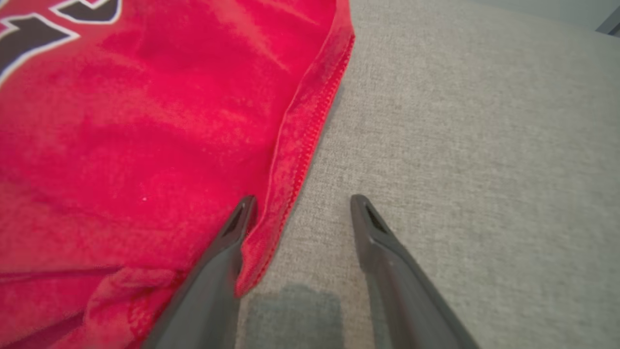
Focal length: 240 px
- pixel (518, 14) depth value (cm): 17.7
- lens-to-pixel (566, 45) distance (cm): 15.8
- measured depth of pixel (507, 97) (cm): 12.7
- farther from camera (pixel (567, 87) vs pixel (478, 27)): pixel (478, 27)
- far object pixel (475, 82) vs pixel (568, 315): pixel (475, 82)
